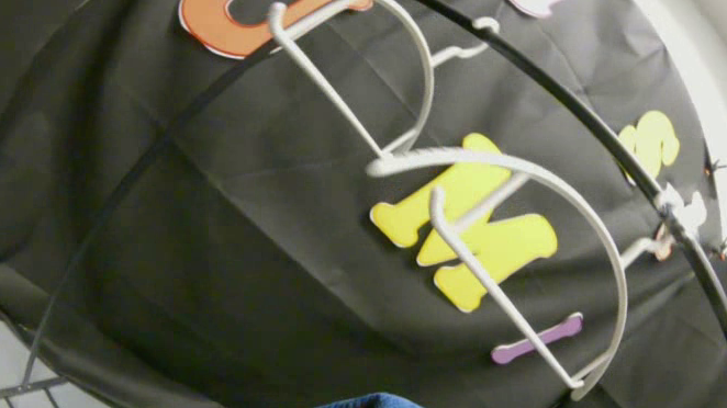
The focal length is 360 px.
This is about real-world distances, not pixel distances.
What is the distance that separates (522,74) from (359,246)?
0.504 meters

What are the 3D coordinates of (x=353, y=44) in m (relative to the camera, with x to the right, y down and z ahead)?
(-0.021, -0.324, 0.565)

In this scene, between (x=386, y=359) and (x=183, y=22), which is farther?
(x=386, y=359)

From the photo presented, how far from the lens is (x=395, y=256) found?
65.8cm

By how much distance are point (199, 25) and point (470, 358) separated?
0.986 meters

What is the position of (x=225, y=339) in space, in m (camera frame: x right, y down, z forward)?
(-0.323, 0.340, 0.706)

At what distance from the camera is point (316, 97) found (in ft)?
1.912

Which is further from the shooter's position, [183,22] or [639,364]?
[639,364]

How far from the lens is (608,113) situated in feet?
2.042

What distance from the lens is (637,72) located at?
603mm

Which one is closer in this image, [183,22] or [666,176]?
[183,22]

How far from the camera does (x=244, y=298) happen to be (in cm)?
67.2

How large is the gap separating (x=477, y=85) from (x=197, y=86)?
508 mm

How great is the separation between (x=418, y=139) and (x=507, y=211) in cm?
22.9

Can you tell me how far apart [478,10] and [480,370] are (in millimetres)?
914

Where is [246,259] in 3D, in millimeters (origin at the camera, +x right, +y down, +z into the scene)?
(-228, 116, 647)

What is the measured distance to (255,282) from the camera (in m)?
0.662

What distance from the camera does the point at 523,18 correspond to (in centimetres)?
58.4

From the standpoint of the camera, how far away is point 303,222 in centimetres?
63.3

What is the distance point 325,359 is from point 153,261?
45.7cm

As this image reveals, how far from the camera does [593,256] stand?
0.666 metres
